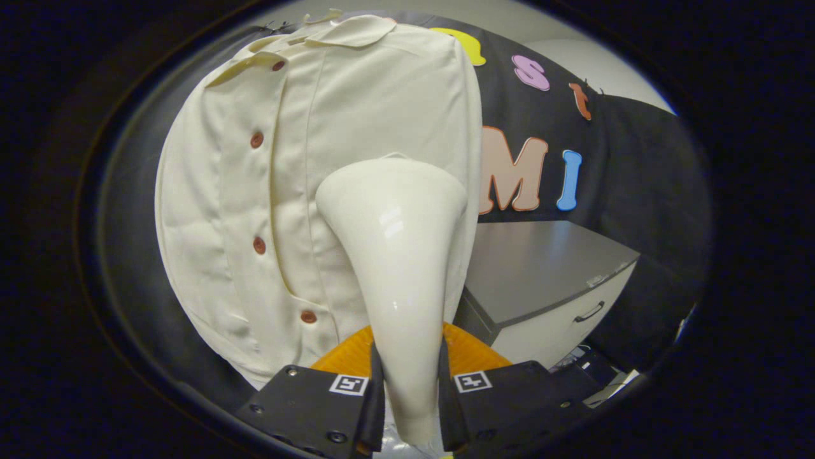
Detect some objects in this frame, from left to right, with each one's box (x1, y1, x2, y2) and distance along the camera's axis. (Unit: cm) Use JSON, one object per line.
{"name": "gray drawer cabinet", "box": [453, 221, 639, 368], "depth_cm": 22.1}
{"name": "yellow letter", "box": [479, 126, 548, 215], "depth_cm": 60.3}
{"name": "blue letter I", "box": [556, 150, 582, 211], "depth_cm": 62.1}

